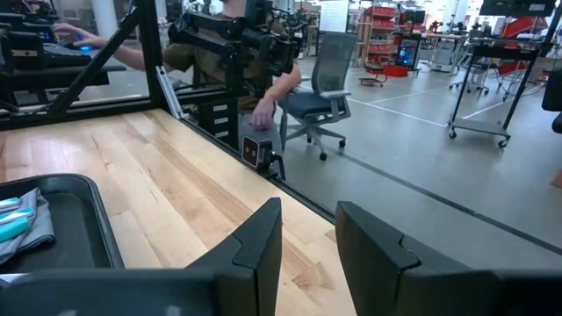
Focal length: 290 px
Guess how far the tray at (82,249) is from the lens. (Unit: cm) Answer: 30.2
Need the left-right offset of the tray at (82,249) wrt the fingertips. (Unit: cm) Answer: left 22.6
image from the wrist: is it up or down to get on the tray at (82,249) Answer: down
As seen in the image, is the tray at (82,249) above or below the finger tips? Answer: below
